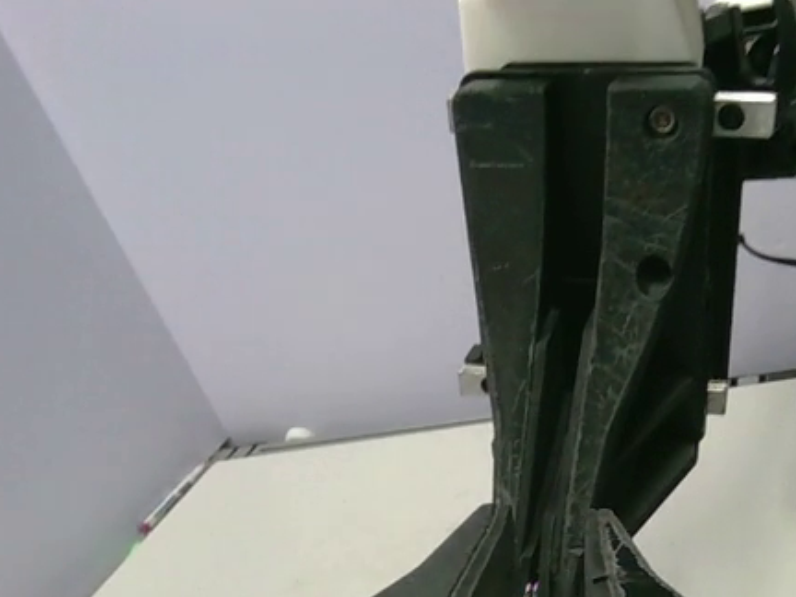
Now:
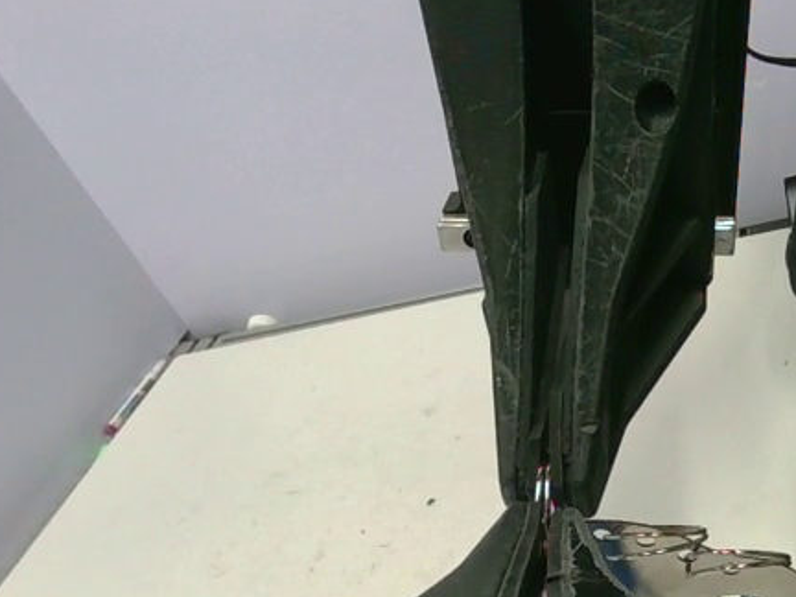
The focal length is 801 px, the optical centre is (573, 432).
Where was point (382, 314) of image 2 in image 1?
[415, 435]
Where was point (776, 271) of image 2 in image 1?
[788, 421]
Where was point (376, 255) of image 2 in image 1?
[414, 379]
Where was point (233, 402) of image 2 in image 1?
[265, 510]
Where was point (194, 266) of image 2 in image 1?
[243, 379]
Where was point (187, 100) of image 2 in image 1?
[257, 232]
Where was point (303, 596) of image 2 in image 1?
out of view
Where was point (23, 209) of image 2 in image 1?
[95, 318]
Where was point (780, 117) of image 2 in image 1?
out of view
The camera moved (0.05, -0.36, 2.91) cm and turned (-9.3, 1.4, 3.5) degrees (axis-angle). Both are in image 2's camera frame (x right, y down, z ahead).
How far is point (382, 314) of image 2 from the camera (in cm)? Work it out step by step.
Same point in image 1: (415, 435)
Lens distortion: small
With the camera's turn undone = (415, 435) rotated by (9.3, -1.4, -3.5) degrees = (389, 314)
Parallax in x = 389 − 382 = 7 px, too small to triangulate
Estimated depth ≈ 85.1 cm
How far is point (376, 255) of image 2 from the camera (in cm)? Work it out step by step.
Same point in image 1: (414, 379)
Lens distortion: small
With the camera's turn undone = (414, 379) rotated by (9.3, -1.4, -3.5) degrees = (382, 256)
Parallax in x = 382 − 376 = 6 px, too small to triangulate
Estimated depth ≈ 89.6 cm
